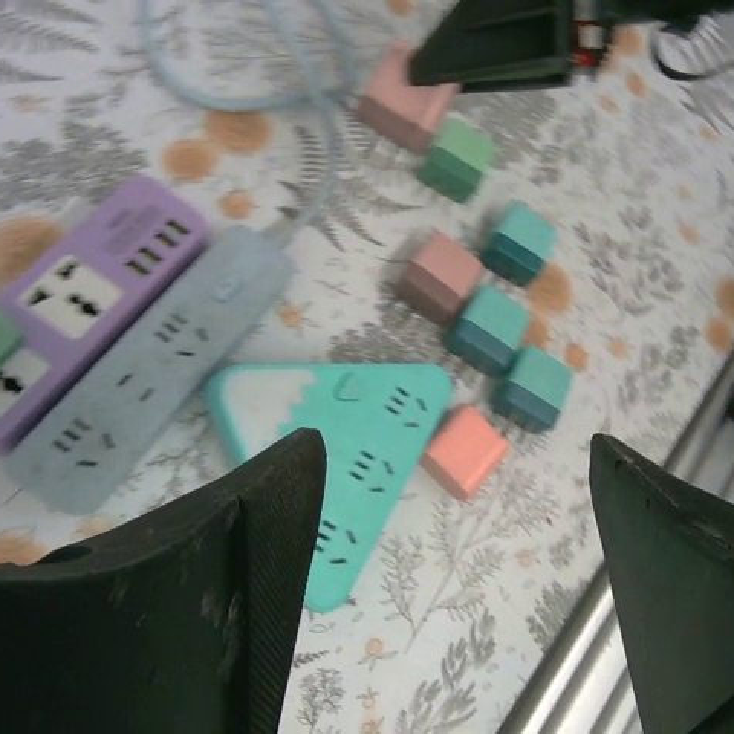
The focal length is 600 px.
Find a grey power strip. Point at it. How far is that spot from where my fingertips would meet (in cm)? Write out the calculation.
Where the fingertips would meet: at (454, 443), depth ≈ 14.9 cm
Grey power strip: at (90, 442), depth ≈ 28.9 cm
Forward = object depth − fingertip depth = 28.9 − 14.9 = 14.0 cm
Right of the fingertips ≈ -17.6 cm
Down from the fingertips ≈ 1.7 cm
Straight-line distance = √(forward² + right² + down²) = √(14.0² + (-17.6)² + 1.7²) = 22.6 cm
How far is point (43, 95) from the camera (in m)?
0.350
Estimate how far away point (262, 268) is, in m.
0.342
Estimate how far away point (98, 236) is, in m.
0.312
